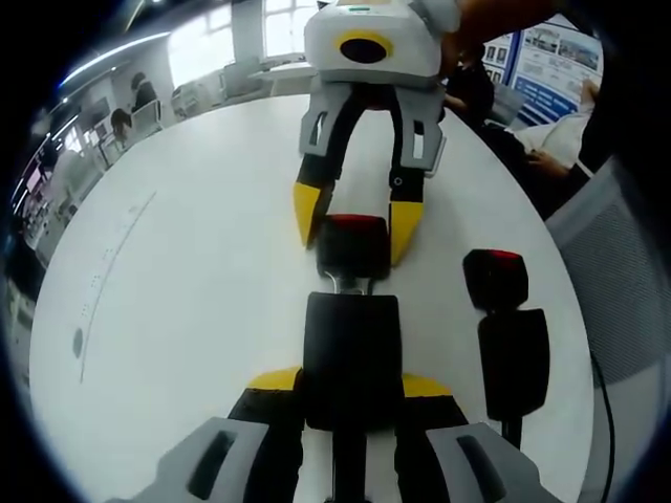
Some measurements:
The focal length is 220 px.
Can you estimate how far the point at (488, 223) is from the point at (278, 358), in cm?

around 23.9 centimeters

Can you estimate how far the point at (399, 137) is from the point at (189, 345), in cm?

around 21.0 centimeters

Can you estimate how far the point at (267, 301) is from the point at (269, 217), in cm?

around 8.7 centimeters

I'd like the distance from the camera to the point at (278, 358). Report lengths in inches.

around 5.1 inches

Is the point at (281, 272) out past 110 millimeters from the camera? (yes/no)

yes

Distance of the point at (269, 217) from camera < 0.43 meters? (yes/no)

yes

